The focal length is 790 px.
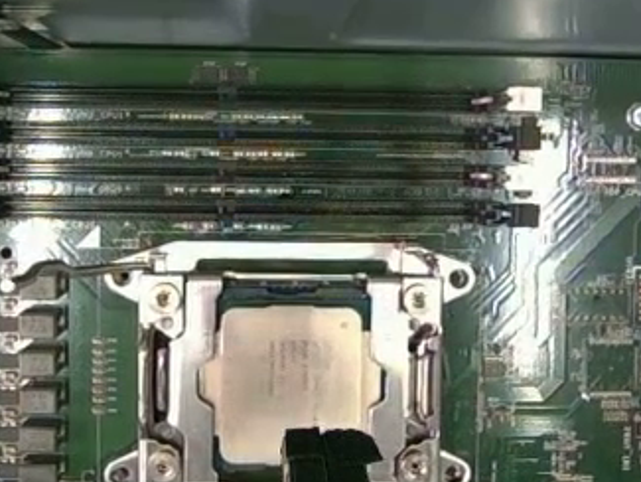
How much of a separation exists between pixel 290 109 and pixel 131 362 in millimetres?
83

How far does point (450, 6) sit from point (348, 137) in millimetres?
62

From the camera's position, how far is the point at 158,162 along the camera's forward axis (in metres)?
0.213

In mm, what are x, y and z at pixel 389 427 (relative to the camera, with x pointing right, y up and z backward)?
(19, -50, -221)

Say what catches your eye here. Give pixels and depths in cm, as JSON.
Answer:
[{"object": "cpu cover", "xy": [425, 362], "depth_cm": 22.1}, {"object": "green motherboard", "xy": [576, 334], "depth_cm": 23.1}]

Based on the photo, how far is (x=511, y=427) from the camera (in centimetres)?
23.2

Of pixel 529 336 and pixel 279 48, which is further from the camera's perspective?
pixel 529 336

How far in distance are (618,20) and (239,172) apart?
10.2 cm

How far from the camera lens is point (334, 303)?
0.216m

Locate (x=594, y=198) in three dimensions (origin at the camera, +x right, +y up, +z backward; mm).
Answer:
(78, 12, -227)

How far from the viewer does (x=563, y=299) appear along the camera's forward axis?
23.0cm

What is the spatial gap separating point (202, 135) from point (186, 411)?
0.246 feet

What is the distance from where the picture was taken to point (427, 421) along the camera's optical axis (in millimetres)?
224

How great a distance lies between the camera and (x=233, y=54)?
0.211 m

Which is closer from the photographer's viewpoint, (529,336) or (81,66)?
(81,66)

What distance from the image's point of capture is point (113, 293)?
0.216m

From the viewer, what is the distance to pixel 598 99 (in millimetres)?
224

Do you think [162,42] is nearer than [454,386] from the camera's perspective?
Yes
